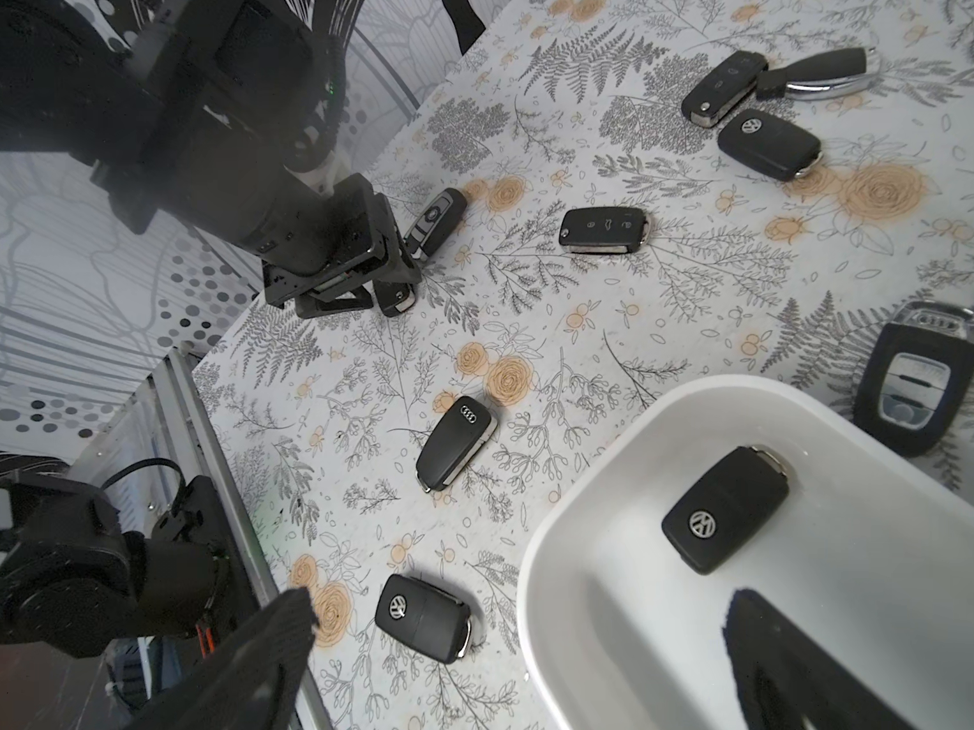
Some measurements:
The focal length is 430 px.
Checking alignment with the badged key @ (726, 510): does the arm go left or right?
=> right
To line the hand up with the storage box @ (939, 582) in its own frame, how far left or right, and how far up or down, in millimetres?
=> 182 to the right, 72 down
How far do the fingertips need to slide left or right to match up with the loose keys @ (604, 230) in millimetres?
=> 62 to the right
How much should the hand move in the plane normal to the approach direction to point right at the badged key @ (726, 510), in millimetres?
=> 105 to the right, 69 down
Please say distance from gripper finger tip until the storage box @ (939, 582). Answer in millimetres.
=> 207
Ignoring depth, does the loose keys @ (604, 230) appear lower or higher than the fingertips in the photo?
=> higher
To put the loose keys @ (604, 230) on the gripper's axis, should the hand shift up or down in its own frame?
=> up
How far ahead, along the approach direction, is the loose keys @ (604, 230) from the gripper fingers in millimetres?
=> 269
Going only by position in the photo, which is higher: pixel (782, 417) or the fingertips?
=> pixel (782, 417)
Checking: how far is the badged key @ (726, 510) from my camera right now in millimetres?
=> 218
